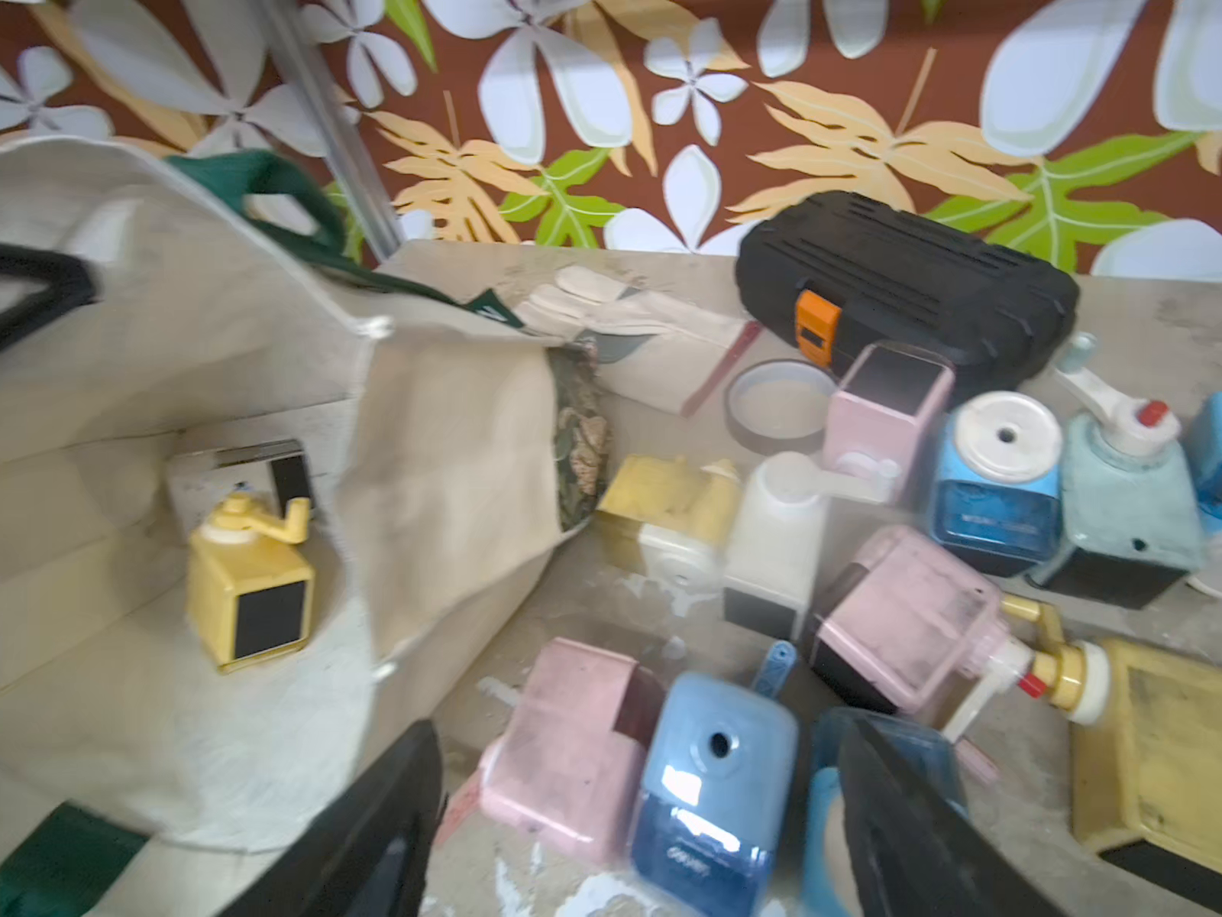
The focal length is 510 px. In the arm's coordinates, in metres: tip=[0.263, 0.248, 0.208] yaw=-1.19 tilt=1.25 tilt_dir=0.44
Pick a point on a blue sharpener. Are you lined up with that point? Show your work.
Blue sharpener: pixel (706, 787)
Going straight down, the gripper lands at: (699, 875)
Error right in the image ≈ 0.006 m
Error up in the image ≈ 0.025 m
Image right, in the arm's axes = (cos(yaw), sin(yaw)) = (cos(-1.19), sin(-1.19)) = (0.372, -0.928)
Image up, in the arm's axes = (-sin(yaw), cos(yaw)) = (0.928, 0.372)
Move = error right × image right + error up × image up = 0.006 × (0.372, -0.928) + 0.025 × (0.928, 0.372) = (0.025, 0.004) m
New position = tip + move = (0.263, 0.248) + (0.025, 0.004) = (0.288, 0.252) m
Distance to move = √(0.025² + 0.004²) = 0.025 m
Lined up (within 0.02 m)? 0.025 ≥ 0.02, so no
